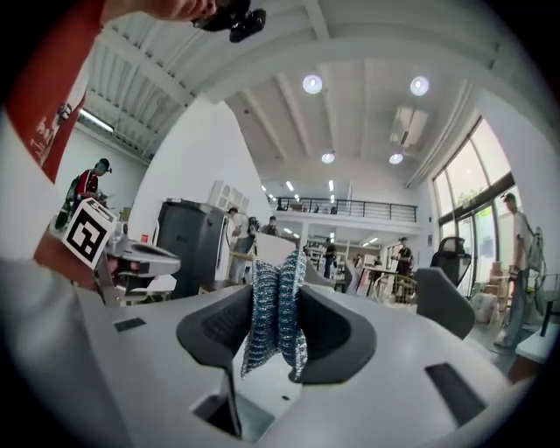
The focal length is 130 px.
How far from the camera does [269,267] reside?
96mm

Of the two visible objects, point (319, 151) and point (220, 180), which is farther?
point (319, 151)

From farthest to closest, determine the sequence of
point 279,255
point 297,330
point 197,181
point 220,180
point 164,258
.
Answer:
point 220,180 > point 197,181 > point 279,255 > point 164,258 > point 297,330

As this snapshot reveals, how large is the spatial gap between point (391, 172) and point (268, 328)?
277.79 inches

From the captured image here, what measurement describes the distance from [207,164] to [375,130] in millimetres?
5704

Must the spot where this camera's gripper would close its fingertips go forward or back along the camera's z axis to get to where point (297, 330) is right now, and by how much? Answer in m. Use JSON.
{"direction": "back", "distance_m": 0.027}

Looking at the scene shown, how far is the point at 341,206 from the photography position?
572.2cm

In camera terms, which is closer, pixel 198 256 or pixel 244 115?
pixel 198 256

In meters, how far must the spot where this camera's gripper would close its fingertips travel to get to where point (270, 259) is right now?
0.789

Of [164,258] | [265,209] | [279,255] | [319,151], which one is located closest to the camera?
[164,258]

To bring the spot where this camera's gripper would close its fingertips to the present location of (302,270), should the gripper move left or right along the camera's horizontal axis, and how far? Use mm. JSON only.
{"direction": "right", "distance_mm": 23}

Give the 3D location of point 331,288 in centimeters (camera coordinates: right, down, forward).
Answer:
(38.0, 49.7, 91.0)

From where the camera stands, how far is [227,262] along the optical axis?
4.388 ft

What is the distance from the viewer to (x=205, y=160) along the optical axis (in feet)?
6.820

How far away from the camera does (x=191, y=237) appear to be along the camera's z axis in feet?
3.148

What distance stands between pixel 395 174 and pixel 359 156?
1.827 metres

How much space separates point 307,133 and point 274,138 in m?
1.536

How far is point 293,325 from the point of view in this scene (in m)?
0.079

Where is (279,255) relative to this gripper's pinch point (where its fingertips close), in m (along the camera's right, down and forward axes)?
(-0.004, 0.186, 0.857)

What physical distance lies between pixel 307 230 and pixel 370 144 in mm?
4621

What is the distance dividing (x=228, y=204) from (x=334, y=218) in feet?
14.653

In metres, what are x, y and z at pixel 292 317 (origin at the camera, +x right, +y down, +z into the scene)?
(0.008, 0.065, 0.080)

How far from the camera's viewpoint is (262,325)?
79 millimetres

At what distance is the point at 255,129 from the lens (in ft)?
16.969

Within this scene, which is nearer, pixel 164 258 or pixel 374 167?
pixel 164 258

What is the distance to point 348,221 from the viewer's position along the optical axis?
206.56 inches

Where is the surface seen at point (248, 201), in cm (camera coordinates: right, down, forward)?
(-82.1, -54.1, 331.3)
